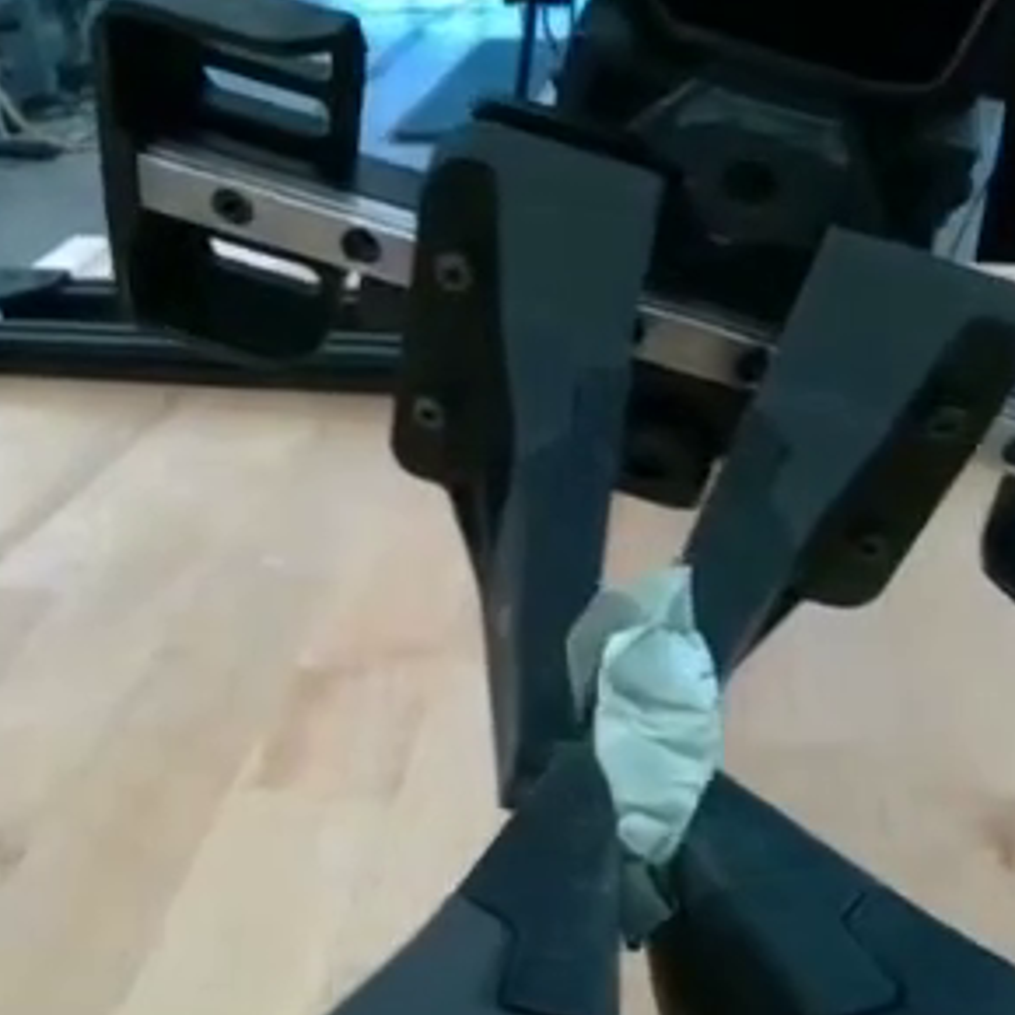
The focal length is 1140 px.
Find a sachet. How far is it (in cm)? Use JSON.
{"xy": [638, 820], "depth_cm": 9.1}
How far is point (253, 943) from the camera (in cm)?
27.8
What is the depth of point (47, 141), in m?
4.01
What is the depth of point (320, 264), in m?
0.18
